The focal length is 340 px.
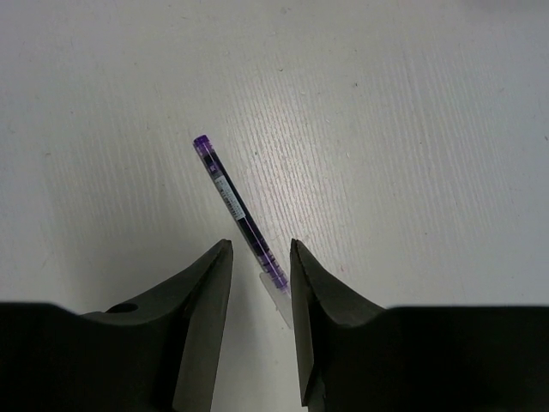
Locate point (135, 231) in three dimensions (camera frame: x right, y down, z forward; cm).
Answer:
(-8.8, 1.3, 21.2)

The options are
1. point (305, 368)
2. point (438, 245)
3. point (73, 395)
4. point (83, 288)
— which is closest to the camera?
point (73, 395)

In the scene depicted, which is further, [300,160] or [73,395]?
[300,160]

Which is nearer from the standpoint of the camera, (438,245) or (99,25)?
(99,25)

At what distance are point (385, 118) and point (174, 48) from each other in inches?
5.94

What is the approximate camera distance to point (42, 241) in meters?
0.204

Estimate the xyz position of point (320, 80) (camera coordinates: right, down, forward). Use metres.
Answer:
(0.031, -0.090, 0.231)

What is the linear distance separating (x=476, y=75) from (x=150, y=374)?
28.8 centimetres

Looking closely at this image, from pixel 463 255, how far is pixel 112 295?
9.64 inches

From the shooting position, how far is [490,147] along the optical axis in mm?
250

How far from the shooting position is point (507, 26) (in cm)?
25.2

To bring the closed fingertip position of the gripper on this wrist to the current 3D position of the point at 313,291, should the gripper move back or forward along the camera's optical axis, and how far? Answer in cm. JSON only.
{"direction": "back", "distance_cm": 5.9}

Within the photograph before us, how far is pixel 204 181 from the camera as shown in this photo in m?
0.219

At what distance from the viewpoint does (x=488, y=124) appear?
249mm

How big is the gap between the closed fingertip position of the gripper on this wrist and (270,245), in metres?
0.076

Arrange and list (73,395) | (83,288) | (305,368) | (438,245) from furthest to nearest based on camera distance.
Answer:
(438,245) > (83,288) > (305,368) > (73,395)

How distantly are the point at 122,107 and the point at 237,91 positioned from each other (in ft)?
0.243

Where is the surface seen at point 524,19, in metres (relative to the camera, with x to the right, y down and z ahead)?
(0.191, -0.146, 0.254)

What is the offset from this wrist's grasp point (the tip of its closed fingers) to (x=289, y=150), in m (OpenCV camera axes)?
(0.016, -0.057, 0.078)

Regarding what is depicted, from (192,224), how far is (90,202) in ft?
0.211

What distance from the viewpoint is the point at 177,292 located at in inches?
3.49

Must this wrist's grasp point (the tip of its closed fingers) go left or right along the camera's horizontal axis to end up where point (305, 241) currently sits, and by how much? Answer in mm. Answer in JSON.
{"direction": "right", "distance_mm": 27}

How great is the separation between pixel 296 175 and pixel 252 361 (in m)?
0.128

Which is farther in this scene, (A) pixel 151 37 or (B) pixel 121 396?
(A) pixel 151 37

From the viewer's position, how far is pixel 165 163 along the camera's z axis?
215 mm

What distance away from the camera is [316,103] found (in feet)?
0.755

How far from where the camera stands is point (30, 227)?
0.203 metres
